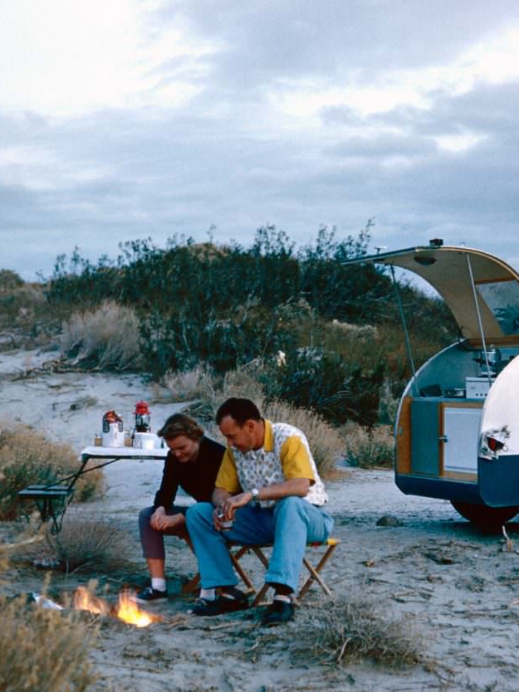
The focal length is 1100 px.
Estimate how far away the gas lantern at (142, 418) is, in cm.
942.2
